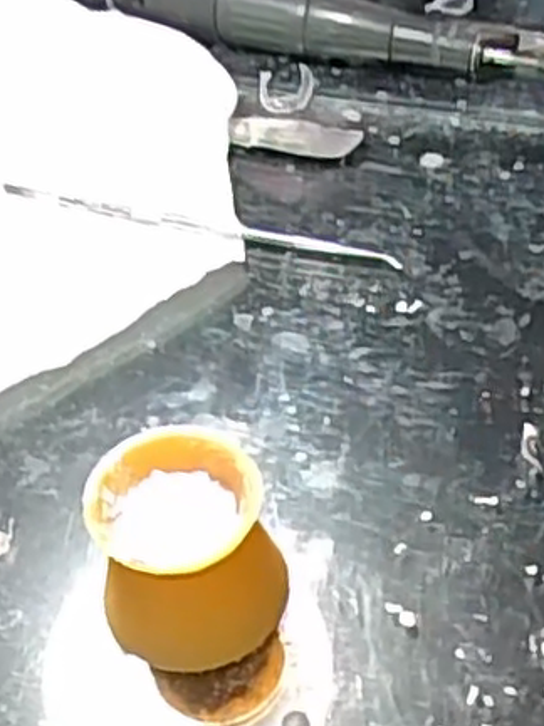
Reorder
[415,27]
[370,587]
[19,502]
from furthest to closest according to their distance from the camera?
[415,27]
[19,502]
[370,587]

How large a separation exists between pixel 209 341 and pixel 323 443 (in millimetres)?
60

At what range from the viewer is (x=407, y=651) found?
0.277 meters

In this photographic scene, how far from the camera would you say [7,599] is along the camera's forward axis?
299mm

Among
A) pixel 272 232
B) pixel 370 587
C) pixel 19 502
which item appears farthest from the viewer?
pixel 272 232

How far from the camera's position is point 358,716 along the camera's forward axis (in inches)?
10.44

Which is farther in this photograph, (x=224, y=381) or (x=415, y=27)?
(x=415, y=27)

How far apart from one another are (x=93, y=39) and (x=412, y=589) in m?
0.275

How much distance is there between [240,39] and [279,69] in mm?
21

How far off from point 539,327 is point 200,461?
0.457 feet

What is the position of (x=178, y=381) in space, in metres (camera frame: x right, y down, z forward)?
(-0.031, 0.007, 0.352)

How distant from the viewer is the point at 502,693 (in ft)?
0.872

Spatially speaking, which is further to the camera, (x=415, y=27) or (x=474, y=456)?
(x=415, y=27)

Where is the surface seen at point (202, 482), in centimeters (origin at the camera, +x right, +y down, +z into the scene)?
(-1.8, 3.2, 27.9)

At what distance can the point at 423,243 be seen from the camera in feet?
1.276

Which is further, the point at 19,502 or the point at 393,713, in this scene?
the point at 19,502

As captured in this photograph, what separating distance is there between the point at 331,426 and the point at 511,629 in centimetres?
8.9

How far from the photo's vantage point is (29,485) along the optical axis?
32.7 centimetres

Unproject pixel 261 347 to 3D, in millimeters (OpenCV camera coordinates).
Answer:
(-4, -5, 360)

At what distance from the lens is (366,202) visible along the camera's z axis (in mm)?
410

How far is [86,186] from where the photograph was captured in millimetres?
412

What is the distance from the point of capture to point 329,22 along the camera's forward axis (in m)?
0.456

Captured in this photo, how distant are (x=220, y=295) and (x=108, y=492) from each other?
0.122 meters
